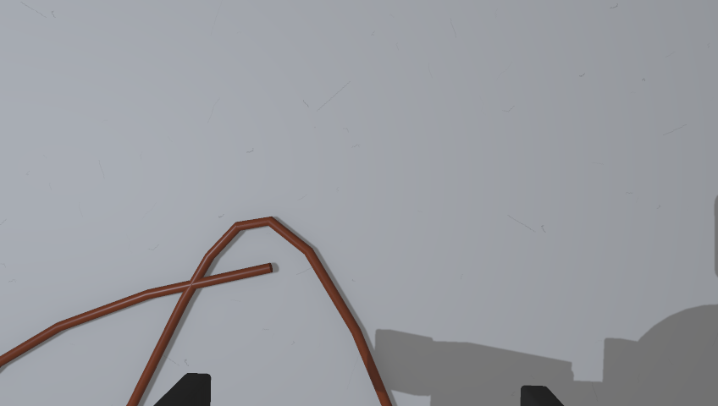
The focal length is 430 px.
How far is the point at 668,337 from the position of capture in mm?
188

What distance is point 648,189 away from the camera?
0.188 meters

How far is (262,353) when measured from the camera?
0.196 metres

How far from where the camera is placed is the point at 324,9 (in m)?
0.193

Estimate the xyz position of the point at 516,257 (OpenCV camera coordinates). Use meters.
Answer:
(0.069, 0.024, 0.191)

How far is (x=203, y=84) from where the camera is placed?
0.644 ft

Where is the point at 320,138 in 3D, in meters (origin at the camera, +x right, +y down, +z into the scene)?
(-0.017, -0.029, 0.194)

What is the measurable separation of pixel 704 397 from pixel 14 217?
319mm

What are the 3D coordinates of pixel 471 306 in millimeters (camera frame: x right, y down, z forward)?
(50, 46, 192)

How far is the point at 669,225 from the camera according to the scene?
188mm

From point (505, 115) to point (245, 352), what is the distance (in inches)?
6.19

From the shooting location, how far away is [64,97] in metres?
0.199

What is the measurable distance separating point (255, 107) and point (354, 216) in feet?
0.217

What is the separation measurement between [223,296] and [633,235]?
183 millimetres

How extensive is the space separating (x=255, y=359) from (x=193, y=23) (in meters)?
0.155

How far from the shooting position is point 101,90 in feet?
0.651

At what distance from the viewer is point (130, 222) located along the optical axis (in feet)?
0.651

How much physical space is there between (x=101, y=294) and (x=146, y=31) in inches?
4.81
